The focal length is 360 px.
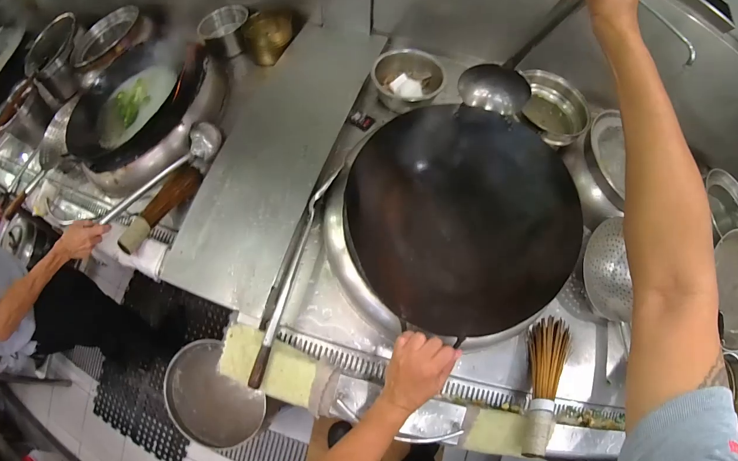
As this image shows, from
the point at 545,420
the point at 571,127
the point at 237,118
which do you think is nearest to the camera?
the point at 545,420

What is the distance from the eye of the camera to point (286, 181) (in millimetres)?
833

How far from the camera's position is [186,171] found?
891mm

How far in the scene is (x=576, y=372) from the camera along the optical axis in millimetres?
728

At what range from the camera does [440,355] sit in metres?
0.492

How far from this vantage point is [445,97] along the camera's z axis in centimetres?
101.2

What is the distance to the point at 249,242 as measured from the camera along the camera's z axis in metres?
0.780

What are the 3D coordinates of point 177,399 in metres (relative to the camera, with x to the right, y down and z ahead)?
(-0.589, 0.498, 0.894)

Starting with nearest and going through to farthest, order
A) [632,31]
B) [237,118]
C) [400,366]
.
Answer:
[632,31], [400,366], [237,118]

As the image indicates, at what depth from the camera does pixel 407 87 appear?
970 millimetres

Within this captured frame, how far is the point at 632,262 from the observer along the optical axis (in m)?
0.261

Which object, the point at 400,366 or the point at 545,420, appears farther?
the point at 545,420

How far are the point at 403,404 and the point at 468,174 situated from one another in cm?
47.0

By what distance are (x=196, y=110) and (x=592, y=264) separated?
112.3 cm

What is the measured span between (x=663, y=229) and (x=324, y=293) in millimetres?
677

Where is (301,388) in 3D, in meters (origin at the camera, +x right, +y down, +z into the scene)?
(-0.139, 0.312, 0.661)

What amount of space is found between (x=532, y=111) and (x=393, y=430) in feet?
2.607

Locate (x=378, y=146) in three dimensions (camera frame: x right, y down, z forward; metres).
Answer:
(0.017, -0.156, 0.659)

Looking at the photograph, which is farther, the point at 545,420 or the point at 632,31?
the point at 545,420

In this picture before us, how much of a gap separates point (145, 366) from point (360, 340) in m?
1.471

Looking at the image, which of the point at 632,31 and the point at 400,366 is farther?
the point at 400,366

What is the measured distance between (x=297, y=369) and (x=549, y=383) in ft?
1.708

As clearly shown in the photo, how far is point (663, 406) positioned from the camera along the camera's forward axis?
0.168 meters
